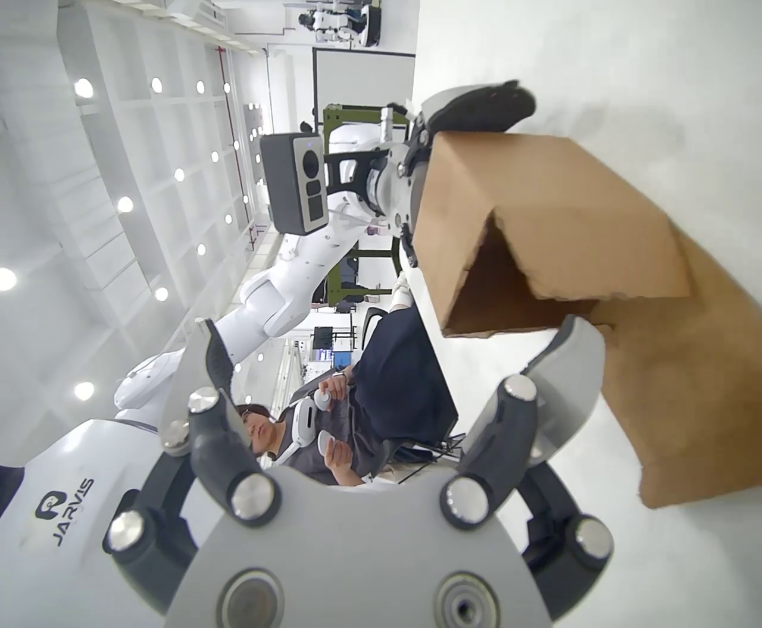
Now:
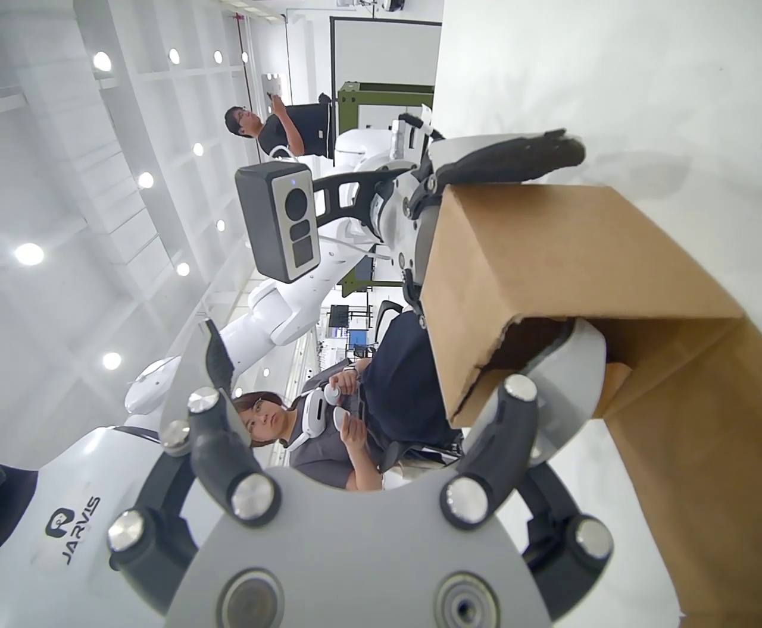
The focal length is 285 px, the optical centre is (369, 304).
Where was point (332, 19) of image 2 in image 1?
[314, 49]
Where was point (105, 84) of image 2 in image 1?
[86, 110]
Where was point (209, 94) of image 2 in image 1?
[191, 122]
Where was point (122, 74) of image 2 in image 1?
[103, 101]
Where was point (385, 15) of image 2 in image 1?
[362, 48]
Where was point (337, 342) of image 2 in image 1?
[322, 365]
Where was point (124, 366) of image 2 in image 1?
[97, 395]
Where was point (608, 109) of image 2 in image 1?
[541, 79]
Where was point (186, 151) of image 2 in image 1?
[167, 177]
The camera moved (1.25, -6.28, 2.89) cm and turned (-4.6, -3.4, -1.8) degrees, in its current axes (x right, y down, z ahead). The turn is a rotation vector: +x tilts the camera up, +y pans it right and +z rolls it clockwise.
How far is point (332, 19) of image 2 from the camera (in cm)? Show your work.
In image 1: (314, 49)
Lens distortion: too large to triangulate
Depth by eye ≈ 119.5 cm
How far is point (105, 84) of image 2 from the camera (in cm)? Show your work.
In image 1: (86, 110)
Lens distortion: too large to triangulate
Depth by eye ≈ 362.6 cm
